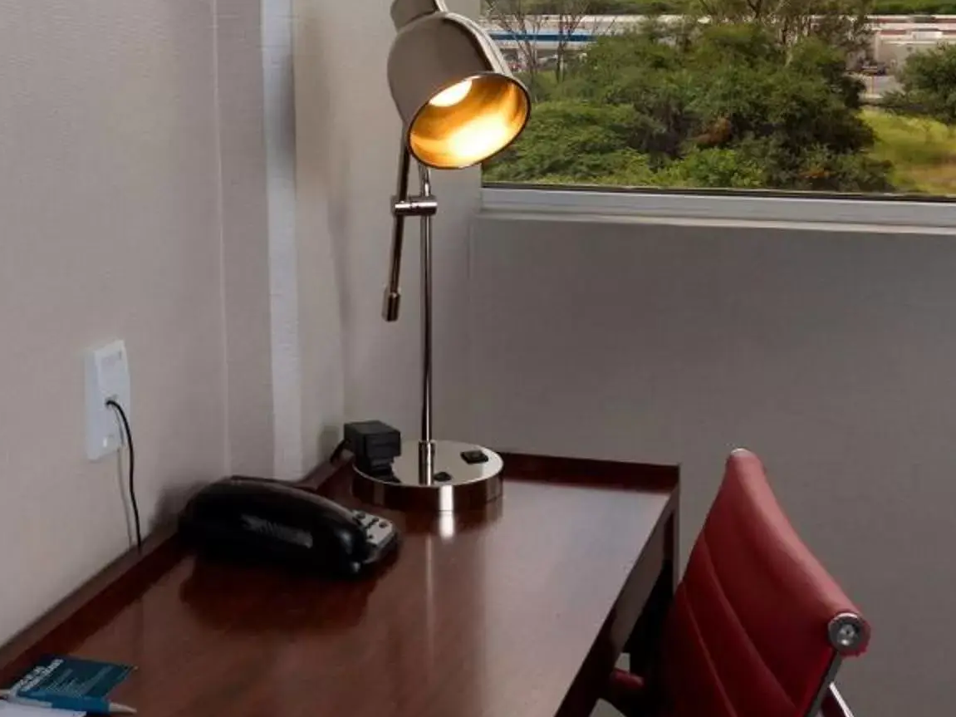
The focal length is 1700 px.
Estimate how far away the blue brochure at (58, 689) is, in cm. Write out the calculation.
Edge pixels: (2, 690), (133, 710)
True size parallel to the image plane ~ 12.1 cm
Size in the image = sqrt((133 - 2)**2 + (710 - 690)**2) = 133 px
Distance from the camera = focal length * true size / size in the image = 1700 * 12.1 / 133 = 154.7 cm
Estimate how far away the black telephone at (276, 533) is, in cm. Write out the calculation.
Edge pixels: (180, 509), (398, 545)
True size parallel to the image plane ~ 24.1 cm
Size in the image = sqrt((398 - 180)**2 + (545 - 509)**2) = 221 px
Distance from the camera = focal length * true size / size in the image = 1700 * 24.1 / 221 = 185.4 cm
